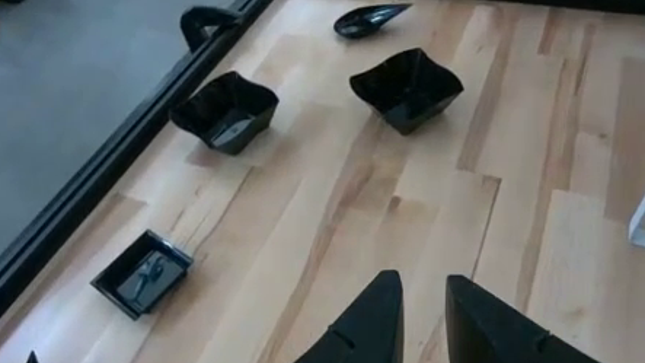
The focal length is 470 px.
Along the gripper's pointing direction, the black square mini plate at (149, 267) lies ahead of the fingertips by 258 millimeters.
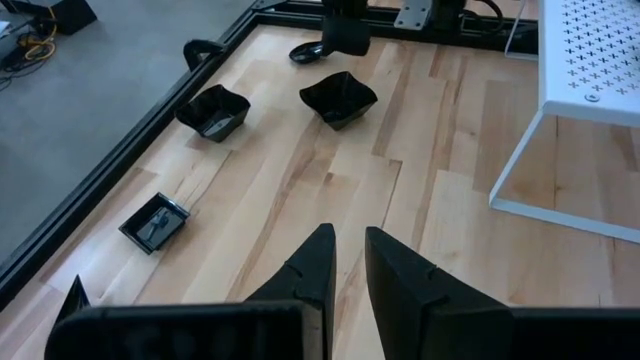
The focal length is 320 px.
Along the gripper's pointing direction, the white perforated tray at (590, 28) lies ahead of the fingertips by 231 millimeters.
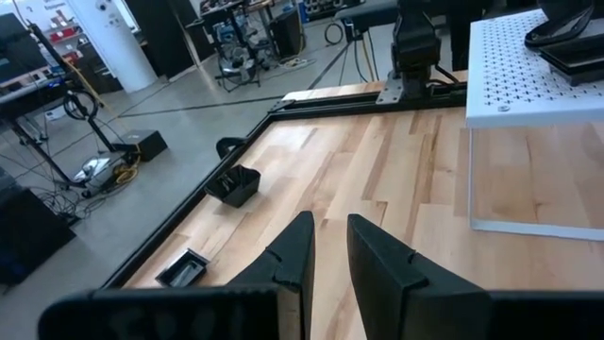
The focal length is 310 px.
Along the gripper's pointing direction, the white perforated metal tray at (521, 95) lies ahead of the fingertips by 200 millimeters.
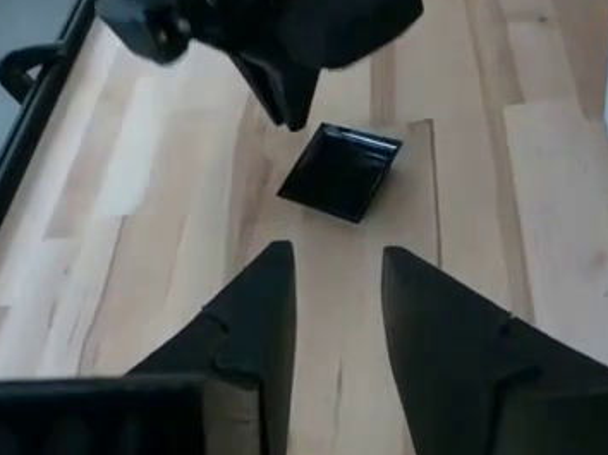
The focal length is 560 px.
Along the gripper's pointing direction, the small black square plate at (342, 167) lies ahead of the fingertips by 245 millimeters.
